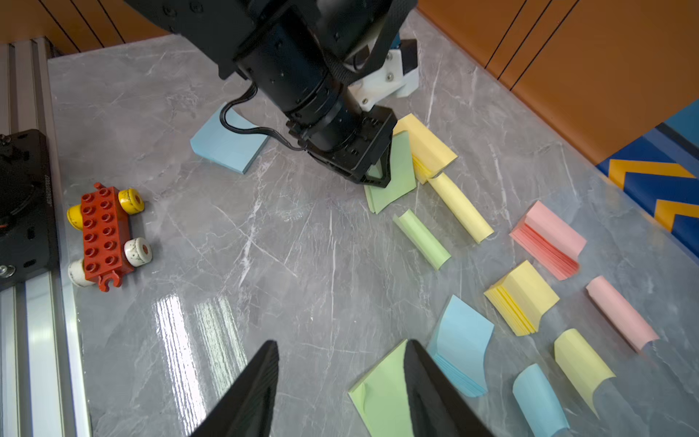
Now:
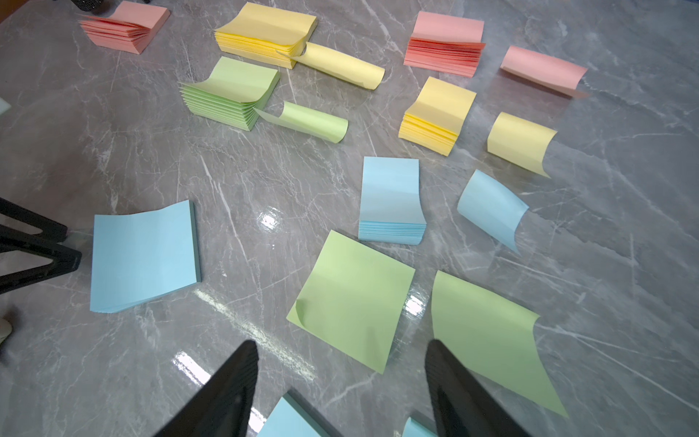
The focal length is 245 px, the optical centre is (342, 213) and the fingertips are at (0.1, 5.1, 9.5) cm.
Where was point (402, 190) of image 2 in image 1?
[472, 342]
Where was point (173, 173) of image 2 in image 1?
[306, 211]
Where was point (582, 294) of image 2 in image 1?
out of view
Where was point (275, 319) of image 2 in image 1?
[335, 381]
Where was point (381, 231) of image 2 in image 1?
[447, 370]
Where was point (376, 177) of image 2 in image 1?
[455, 318]
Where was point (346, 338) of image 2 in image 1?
out of view
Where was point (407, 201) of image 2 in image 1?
[473, 354]
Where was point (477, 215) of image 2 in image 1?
[524, 404]
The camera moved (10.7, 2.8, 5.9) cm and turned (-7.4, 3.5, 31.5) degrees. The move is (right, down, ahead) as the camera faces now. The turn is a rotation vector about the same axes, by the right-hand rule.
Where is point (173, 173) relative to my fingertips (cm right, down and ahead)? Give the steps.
Match in image 1: (306, 211)
Lens distortion: small
With the camera's turn undone = (306, 211) rotated by (7.4, -3.5, -31.5) degrees = (287, 204)
Parallax in x = 287 - 173 = 114 px
Pixels from centre = 287 - 342 = -55 px
Depth = (focal length × move right - pixels from centre × move ahead) / parallax = (245 × 10.7 - (-55) × 5.9) / 114 = (2621.5 - (-324.5)) / 114 = 2946 / 114 = 25.8 cm
Right of the camera ≈ -17.7 cm
Down from the camera ≈ -3.9 cm
From the fingertips = (right, down, depth) - fingertips = (-17.7, -3.9, 25.8) - (0.1, 5.1, 9.5) = (-17.8, -9.0, 16.3) cm
Between the fingers? no
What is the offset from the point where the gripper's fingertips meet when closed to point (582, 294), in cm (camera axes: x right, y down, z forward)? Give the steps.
Match in image 1: out of view, so can't triangulate
Depth by eye ≈ 19.1 cm
Right of the camera ≈ 18.8 cm
Down from the camera ≈ 5.9 cm
From the fingertips = (right, down, depth) - fingertips = (18.8, 5.9, 19.1) - (0.1, 5.1, 9.5) = (18.7, 0.8, 9.6) cm
Between the fingers? no
